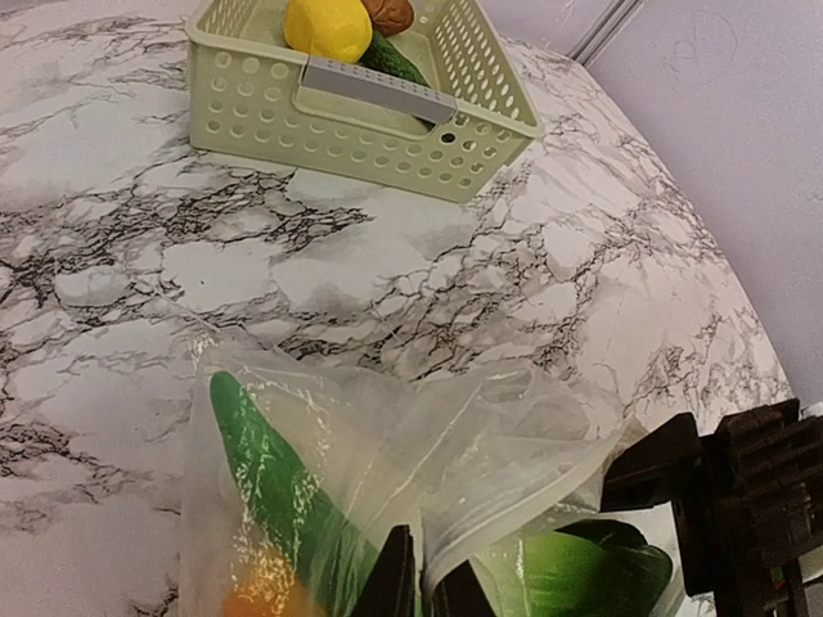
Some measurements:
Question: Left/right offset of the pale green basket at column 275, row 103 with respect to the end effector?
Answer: Left 0.077 metres.

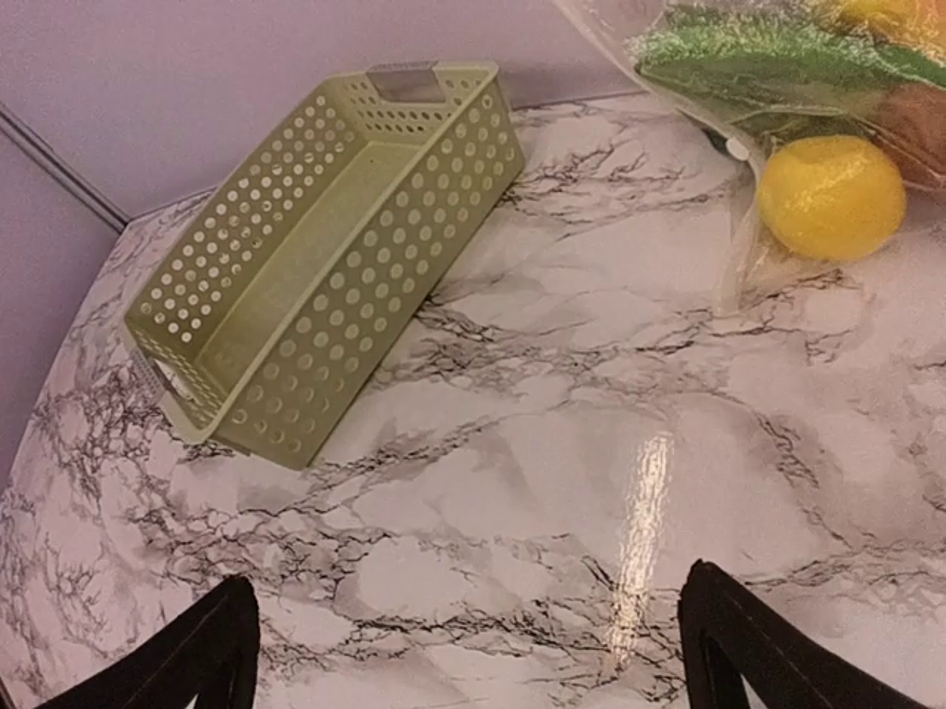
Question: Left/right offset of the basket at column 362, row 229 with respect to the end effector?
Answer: Left 0.052 metres.

